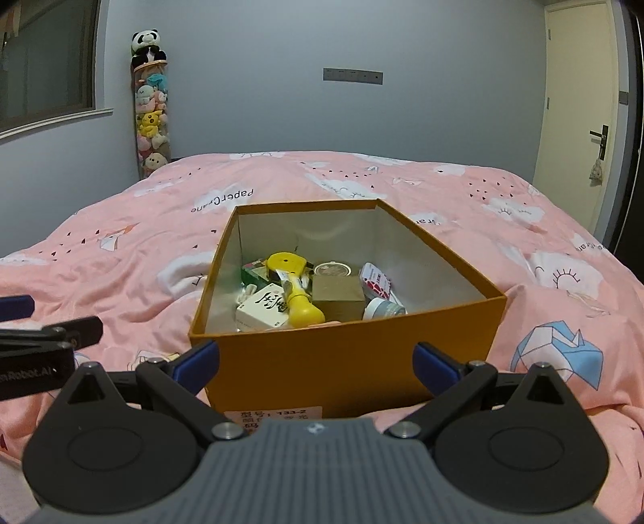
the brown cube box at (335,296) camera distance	33.6 centimeters.
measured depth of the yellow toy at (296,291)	33.3 centimeters.
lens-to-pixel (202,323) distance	18.5 centimeters.
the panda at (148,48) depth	154.3 centimeters.
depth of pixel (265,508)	3.6 centimeters.
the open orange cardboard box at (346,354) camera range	18.4 centimeters.
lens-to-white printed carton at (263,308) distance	33.8 centimeters.
